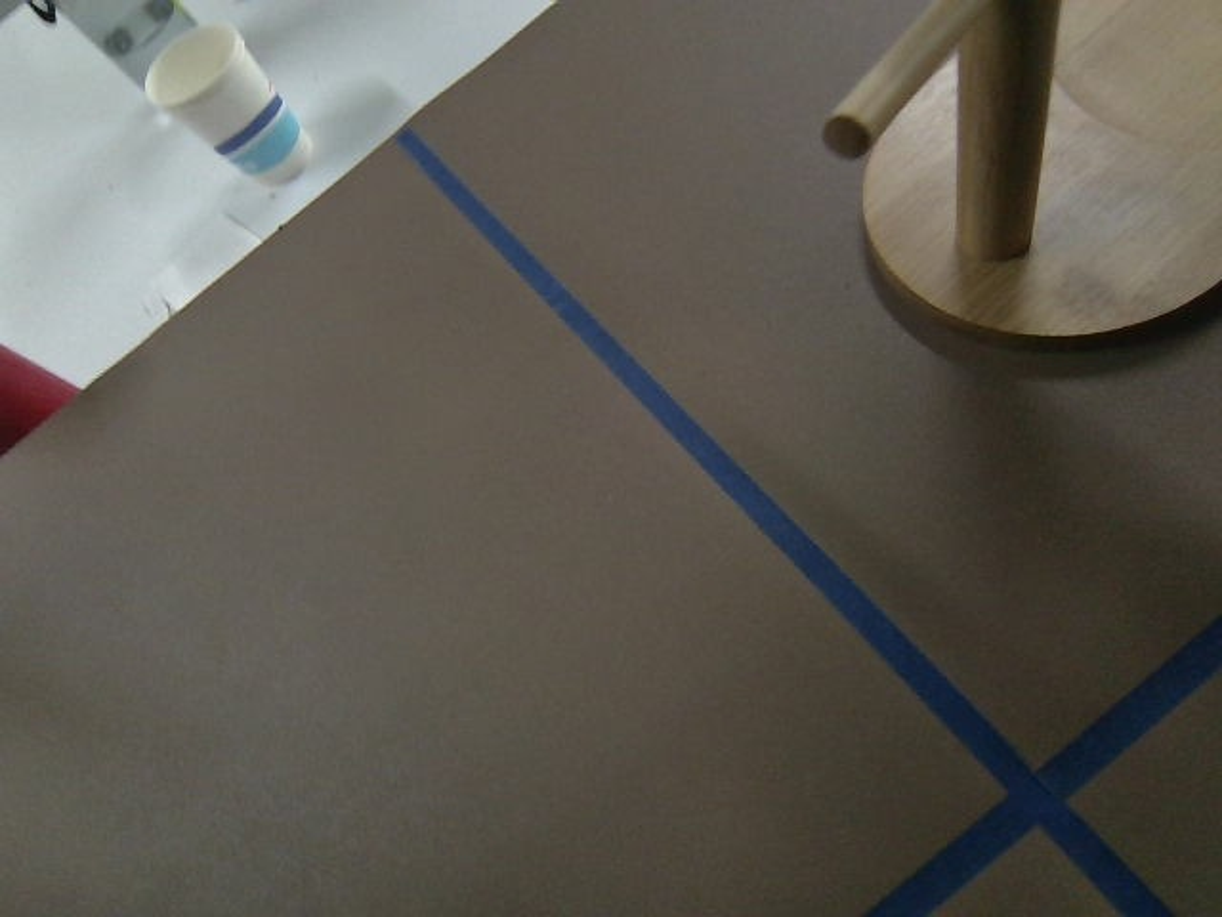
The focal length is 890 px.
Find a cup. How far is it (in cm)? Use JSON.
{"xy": [205, 77], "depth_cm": 54.1}
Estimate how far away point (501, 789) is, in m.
0.292
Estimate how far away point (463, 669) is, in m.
0.313
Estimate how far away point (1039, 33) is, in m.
0.218
